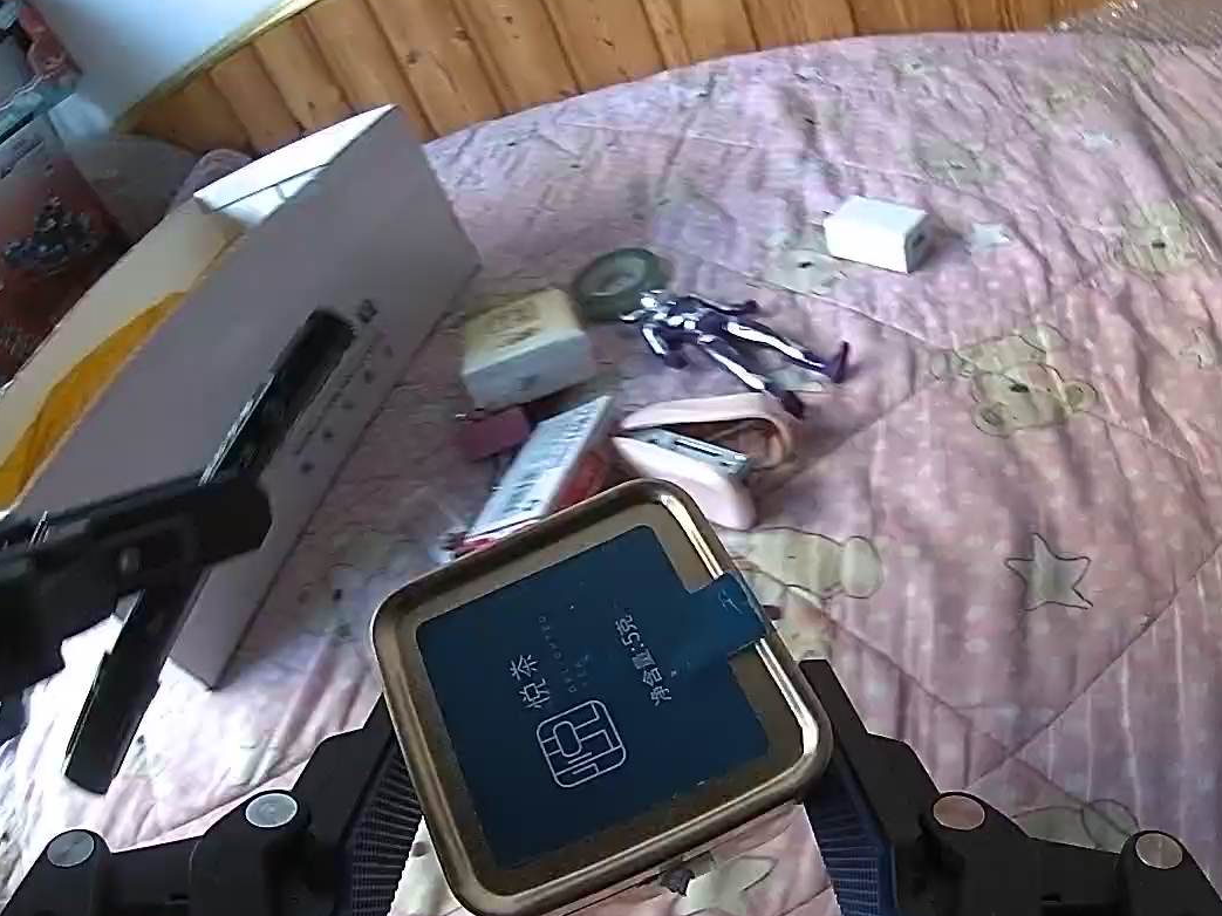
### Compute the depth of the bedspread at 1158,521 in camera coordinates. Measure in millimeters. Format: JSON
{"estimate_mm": 177}

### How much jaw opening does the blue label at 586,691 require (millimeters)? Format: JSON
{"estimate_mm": 40}

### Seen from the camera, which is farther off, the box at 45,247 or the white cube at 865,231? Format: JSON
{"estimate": "box"}

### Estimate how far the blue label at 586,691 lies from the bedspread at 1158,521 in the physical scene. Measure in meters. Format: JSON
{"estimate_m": 0.20}

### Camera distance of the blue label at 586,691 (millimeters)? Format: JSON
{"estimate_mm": 82}

